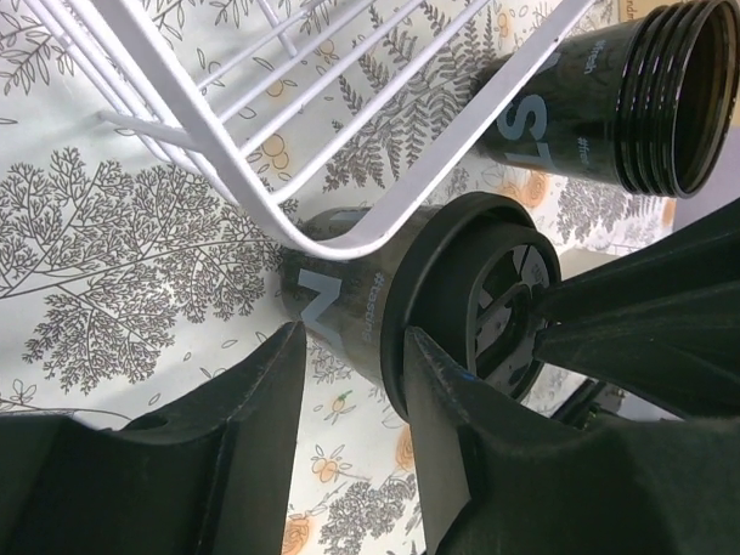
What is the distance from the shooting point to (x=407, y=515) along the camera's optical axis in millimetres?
344

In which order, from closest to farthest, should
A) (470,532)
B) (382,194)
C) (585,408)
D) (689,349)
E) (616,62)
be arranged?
(470,532)
(689,349)
(616,62)
(382,194)
(585,408)

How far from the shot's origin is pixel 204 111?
0.217 feet

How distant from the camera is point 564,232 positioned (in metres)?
0.413

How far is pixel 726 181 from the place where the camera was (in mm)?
594

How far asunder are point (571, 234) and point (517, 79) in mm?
337

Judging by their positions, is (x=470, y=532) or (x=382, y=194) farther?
(x=382, y=194)

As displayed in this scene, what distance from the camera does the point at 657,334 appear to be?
0.460 ft

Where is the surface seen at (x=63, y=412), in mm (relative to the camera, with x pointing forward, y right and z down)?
(171, -113, 50)

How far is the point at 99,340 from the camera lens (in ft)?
0.573

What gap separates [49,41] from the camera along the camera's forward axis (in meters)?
0.146

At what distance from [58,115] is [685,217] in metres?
0.722

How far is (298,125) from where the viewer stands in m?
0.213

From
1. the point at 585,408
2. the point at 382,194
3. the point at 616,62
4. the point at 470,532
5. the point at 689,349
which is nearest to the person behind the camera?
the point at 470,532

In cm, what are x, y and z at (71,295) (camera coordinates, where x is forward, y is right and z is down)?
(16.5, -10.6, 0.7)

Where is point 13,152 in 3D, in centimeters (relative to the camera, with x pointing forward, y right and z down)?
(14.6, -11.2, -3.9)

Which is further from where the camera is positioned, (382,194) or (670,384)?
(382,194)

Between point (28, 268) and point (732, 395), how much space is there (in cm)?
22.9

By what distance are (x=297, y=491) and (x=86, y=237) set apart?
0.175 meters

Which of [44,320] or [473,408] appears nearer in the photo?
[473,408]

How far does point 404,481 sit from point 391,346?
0.720 feet

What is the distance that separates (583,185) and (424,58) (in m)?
0.327

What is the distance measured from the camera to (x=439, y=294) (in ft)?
0.470
